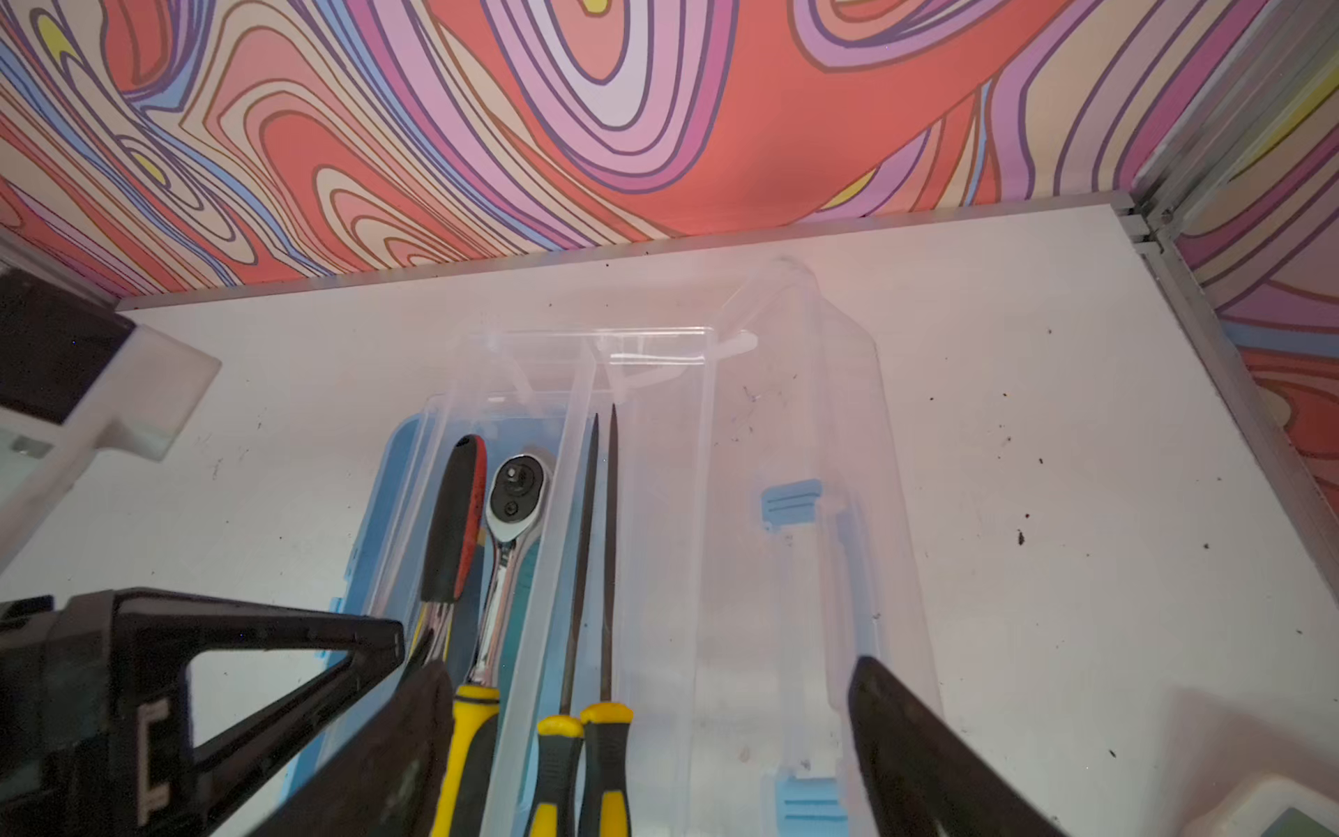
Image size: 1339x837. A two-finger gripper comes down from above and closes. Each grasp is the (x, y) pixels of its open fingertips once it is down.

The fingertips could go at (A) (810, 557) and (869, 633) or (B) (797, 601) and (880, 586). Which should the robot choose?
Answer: B

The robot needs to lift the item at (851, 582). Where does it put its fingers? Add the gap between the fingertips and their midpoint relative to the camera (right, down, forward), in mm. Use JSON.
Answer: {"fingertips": [[791, 566], [875, 542]], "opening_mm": 43, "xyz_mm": [94, 64, 232]}

